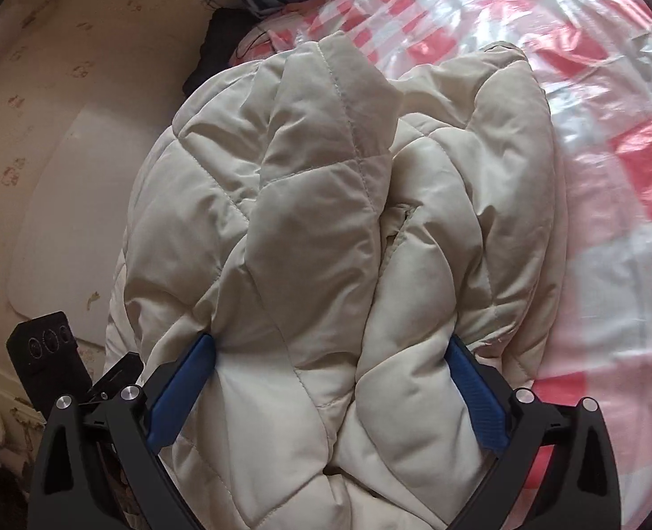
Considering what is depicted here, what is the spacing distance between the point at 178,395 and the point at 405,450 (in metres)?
0.077

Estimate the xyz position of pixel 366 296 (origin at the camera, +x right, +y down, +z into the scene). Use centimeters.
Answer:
(1.4, 1.1, 9.4)

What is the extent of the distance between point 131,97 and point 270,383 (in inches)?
47.99

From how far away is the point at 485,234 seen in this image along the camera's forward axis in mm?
92

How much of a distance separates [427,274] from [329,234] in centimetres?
3.5

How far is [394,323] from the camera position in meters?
0.088

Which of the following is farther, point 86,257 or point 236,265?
point 86,257

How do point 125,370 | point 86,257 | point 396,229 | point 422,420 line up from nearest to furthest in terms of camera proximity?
point 422,420 < point 396,229 < point 125,370 < point 86,257

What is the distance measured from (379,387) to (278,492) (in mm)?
52

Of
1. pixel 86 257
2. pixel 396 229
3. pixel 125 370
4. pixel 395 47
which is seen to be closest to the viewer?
pixel 396 229

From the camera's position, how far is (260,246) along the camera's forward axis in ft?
0.291

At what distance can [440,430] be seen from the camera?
0.234 ft

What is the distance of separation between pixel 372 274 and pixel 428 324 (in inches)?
1.02

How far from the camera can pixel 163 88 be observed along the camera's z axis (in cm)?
81.9

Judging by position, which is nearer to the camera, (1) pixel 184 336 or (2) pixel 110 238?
(1) pixel 184 336

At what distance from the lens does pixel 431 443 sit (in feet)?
0.230

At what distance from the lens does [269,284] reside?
0.092 m

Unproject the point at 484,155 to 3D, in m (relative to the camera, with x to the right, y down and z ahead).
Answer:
(0.067, -0.046, 0.095)

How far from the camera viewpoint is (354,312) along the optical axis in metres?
0.093

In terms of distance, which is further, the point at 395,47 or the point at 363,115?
the point at 395,47

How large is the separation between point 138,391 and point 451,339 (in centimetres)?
10.8

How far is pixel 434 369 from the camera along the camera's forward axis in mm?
85

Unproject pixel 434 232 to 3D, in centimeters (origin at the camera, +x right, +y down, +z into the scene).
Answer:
(3.7, -1.1, 8.8)
